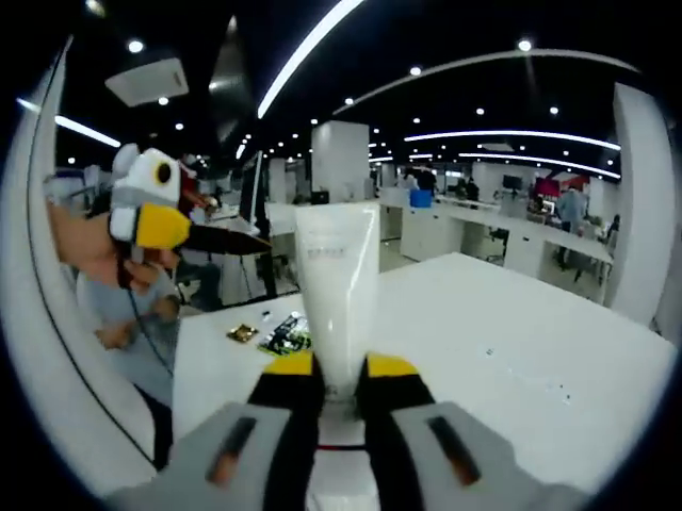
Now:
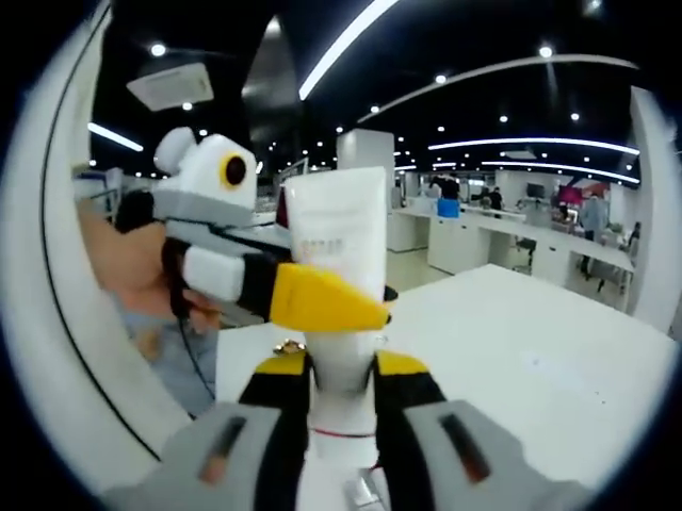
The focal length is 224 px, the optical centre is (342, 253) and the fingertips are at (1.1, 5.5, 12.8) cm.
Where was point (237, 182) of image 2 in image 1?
[165, 181]
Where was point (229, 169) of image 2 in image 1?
[160, 172]
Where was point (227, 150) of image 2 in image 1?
[158, 159]
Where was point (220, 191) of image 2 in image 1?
[154, 187]
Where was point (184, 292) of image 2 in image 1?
[126, 264]
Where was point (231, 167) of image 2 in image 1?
[161, 171]
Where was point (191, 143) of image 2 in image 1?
[132, 154]
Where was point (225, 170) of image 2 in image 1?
[157, 173]
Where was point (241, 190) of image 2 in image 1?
[168, 186]
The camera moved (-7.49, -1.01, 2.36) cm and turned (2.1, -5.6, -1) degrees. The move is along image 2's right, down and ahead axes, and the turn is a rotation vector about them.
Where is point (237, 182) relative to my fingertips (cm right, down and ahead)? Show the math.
Same point in image 1: (165, 181)
Lens distortion: too large to triangulate
Depth ≈ 15.2 cm
Right of the camera ≈ -8.1 cm
Down from the camera ≈ -5.4 cm
Offset = (right, down, depth) − fingertips = (-8.1, -5.4, 15.2) − (1.1, 5.5, 12.8) = (-9.2, -10.9, 2.4) cm
Between the fingers? no
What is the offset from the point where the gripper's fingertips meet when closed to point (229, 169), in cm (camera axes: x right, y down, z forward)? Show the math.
Same point in image 1: (160, 172)
Lens distortion: too large to triangulate
Depth ≈ 14.4 cm
Right of the camera ≈ -8.5 cm
Down from the camera ≈ -6.3 cm
Offset = (right, down, depth) − fingertips = (-8.5, -6.3, 14.4) − (1.1, 5.5, 12.8) = (-9.6, -11.8, 1.6) cm
Between the fingers? no
